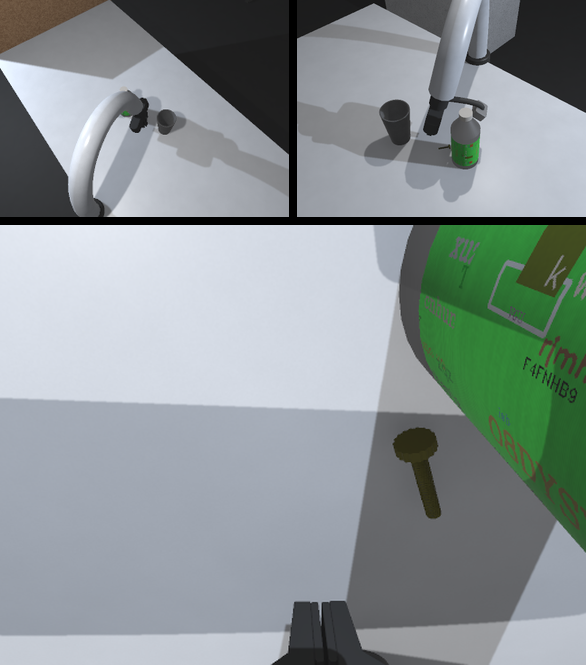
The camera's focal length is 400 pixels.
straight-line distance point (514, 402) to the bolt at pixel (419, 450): 2.2 inches
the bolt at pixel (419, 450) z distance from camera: 4.3 inches
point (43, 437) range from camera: 4.4 inches
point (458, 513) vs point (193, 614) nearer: point (458, 513)
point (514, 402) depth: 2.1 inches
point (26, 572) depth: 5.6 inches
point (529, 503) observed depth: 5.4 inches
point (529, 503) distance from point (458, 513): 1.0 inches
